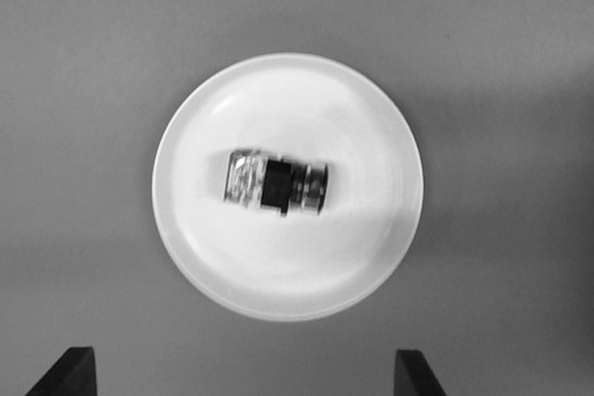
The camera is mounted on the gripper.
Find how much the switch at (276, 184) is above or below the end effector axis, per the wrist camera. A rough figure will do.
Up: 5 cm
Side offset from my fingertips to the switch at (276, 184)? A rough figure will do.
Right: 1 cm
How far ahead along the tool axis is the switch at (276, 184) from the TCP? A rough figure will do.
17 cm
